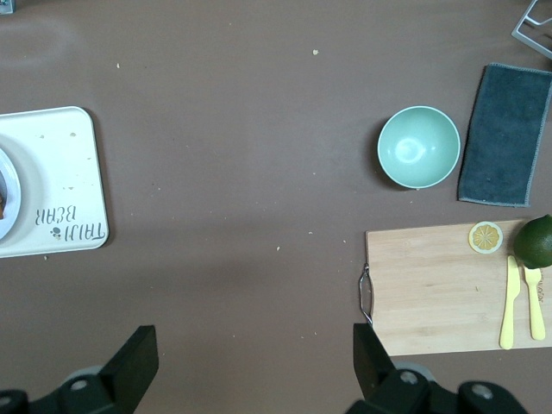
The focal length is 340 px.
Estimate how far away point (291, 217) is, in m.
0.62
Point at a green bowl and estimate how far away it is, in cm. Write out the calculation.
Position in the image: (418, 144)
Edge pixels: (378, 147), (460, 147)
Size in the image = 460 − 378 = 82 px
Physical size ≈ 13.0 cm
Depth = focal length × physical size ÷ size in the image = 340 × 13.0 ÷ 82 = 53.9 cm
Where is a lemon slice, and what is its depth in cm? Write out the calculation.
Position in the image: (486, 237)
Edge pixels: (468, 237), (503, 237)
Size in the image = 503 − 468 = 35 px
Physical size ≈ 6.1 cm
Depth = focal length × physical size ÷ size in the image = 340 × 6.1 ÷ 35 = 59.3 cm
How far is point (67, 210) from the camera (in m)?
0.63
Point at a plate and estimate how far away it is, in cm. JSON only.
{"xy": [10, 185], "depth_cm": 62.6}
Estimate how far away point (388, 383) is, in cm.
10.3
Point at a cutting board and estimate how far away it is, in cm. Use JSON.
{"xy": [440, 291], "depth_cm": 60.3}
